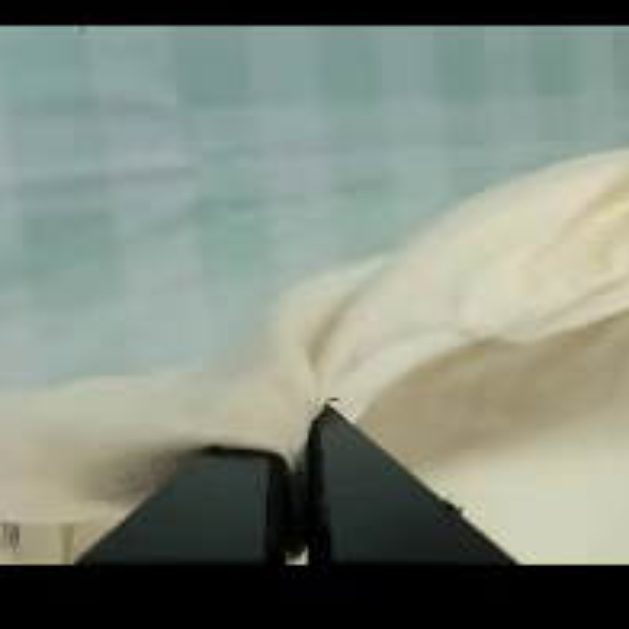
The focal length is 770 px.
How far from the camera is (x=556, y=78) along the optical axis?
1.591 ft

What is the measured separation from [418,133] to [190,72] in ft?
0.447

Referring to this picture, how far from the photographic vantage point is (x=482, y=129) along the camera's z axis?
45.4 cm

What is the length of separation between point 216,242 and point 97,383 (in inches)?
3.37

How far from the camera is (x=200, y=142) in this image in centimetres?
36.0

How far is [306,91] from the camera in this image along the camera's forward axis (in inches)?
15.37

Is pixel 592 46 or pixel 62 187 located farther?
pixel 592 46

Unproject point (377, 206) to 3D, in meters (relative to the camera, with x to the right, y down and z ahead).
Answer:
(0.034, -0.058, 0.415)

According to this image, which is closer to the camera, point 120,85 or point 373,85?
point 120,85

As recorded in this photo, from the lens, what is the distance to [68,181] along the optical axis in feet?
1.078

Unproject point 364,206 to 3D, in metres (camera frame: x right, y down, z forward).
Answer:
(0.026, -0.057, 0.410)

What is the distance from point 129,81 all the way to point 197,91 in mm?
32

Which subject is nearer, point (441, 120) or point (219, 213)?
point (219, 213)

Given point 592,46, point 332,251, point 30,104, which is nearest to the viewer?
point 30,104

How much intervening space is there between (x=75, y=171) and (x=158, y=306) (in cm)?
6.9

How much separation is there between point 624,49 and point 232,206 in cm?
31.4

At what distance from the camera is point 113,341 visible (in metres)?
0.339

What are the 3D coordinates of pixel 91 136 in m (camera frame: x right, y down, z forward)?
(-0.097, -0.078, 0.333)

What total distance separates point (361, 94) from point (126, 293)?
16.6cm

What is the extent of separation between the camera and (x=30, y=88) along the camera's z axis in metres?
0.320

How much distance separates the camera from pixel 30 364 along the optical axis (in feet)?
1.051

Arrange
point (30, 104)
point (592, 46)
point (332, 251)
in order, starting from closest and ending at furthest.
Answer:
point (30, 104)
point (332, 251)
point (592, 46)

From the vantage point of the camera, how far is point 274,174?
1.251ft
